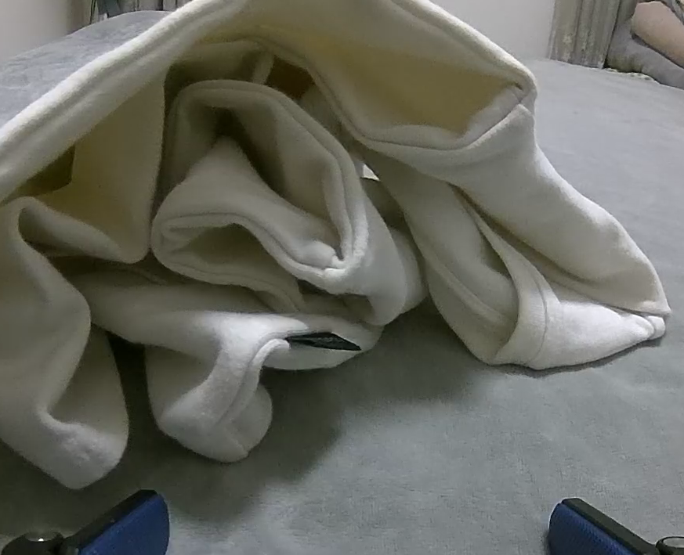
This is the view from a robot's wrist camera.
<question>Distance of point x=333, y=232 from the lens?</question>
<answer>15.6 cm.</answer>
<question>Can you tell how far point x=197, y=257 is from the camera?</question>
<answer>15.6 cm.</answer>
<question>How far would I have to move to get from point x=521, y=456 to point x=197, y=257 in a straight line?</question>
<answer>11.0 cm.</answer>
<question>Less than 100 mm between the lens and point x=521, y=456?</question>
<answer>No.</answer>
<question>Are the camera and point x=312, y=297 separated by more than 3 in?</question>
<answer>Yes.</answer>
